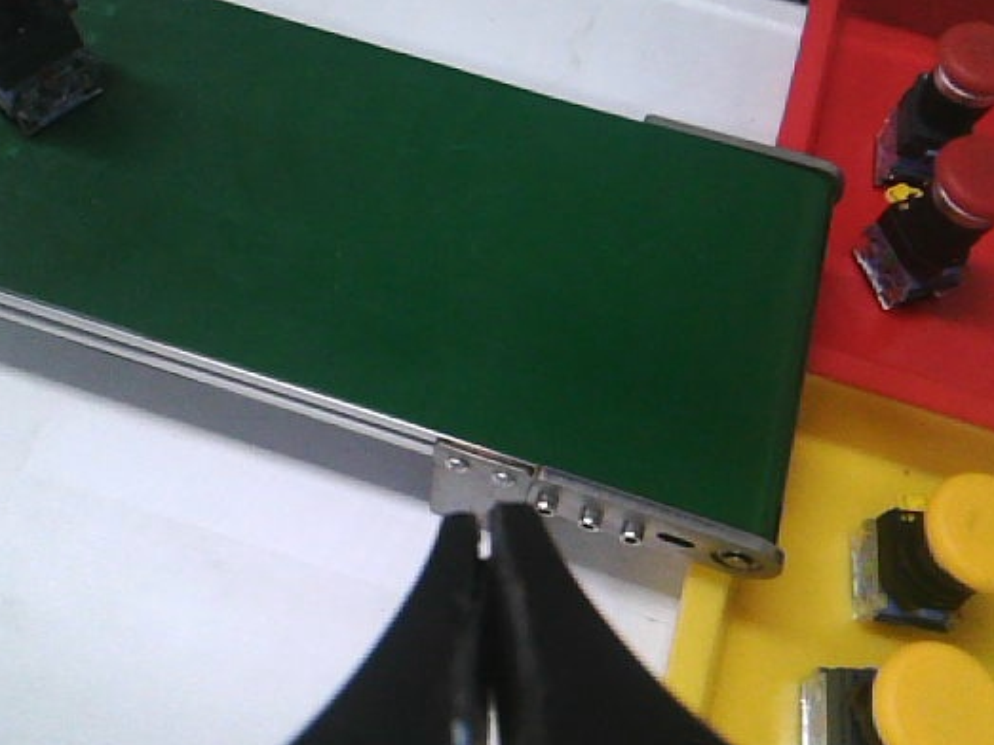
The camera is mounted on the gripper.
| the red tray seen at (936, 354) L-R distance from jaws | right 19 centimeters |
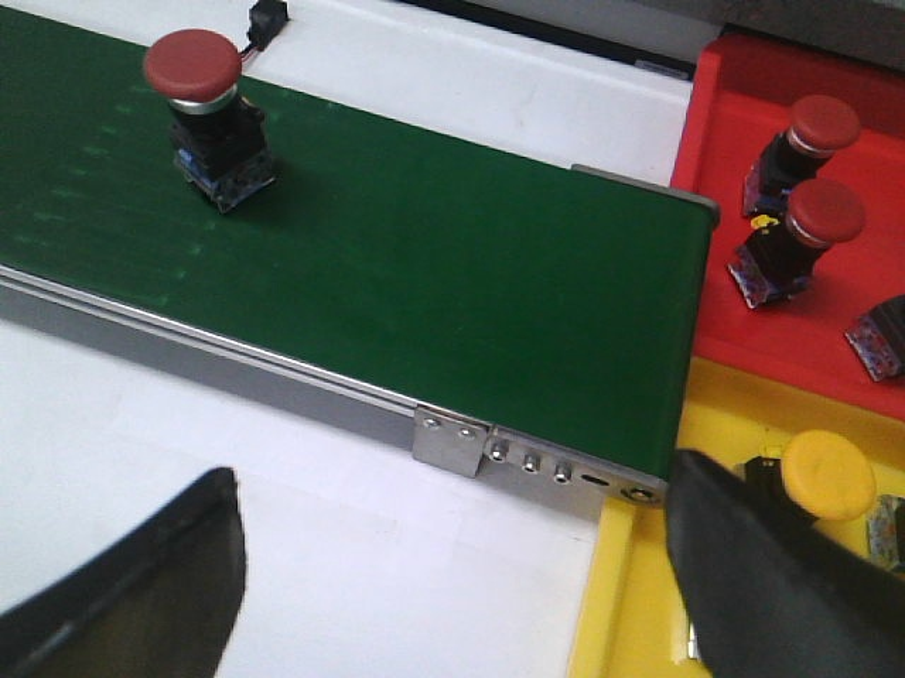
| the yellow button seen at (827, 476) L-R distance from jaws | right 15 centimeters |
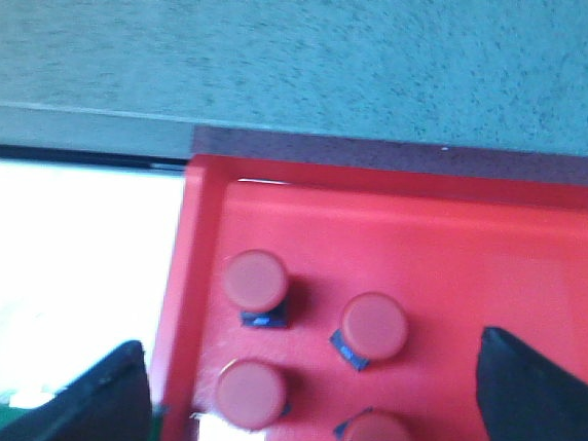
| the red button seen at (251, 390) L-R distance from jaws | left 3 centimeters |
